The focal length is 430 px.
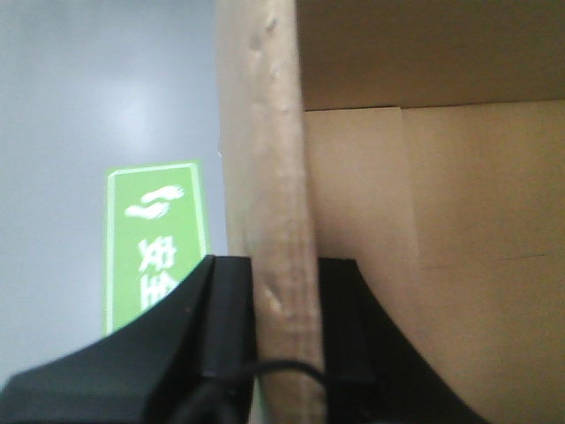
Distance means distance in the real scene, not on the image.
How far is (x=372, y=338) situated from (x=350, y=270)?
2.2 cm

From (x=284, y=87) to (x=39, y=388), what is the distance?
6.5cm

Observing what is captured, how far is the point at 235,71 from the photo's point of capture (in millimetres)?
130

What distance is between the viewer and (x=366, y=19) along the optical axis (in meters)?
0.183

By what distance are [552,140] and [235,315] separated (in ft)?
1.206

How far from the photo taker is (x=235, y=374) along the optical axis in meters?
0.079

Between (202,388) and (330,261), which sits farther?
(330,261)

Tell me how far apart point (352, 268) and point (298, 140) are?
37mm

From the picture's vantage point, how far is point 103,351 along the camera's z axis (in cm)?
6.9

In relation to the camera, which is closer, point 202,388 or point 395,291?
point 202,388

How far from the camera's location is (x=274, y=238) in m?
0.087

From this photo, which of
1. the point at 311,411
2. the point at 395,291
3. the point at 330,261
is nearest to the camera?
the point at 311,411

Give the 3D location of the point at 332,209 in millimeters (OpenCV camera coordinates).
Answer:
(43, 12, 325)

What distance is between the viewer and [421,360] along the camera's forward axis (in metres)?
0.079

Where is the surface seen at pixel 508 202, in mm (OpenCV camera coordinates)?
(187, 8, 353)

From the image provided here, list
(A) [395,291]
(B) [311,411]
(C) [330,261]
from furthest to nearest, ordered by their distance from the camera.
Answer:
(A) [395,291] > (C) [330,261] > (B) [311,411]

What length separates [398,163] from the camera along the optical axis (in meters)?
0.343

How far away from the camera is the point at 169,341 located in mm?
73

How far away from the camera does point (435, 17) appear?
0.650 feet

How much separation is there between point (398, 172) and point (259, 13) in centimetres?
27.1

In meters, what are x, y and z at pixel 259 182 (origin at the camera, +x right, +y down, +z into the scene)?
(-0.003, -0.002, 0.095)

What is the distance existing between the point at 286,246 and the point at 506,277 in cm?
31.8
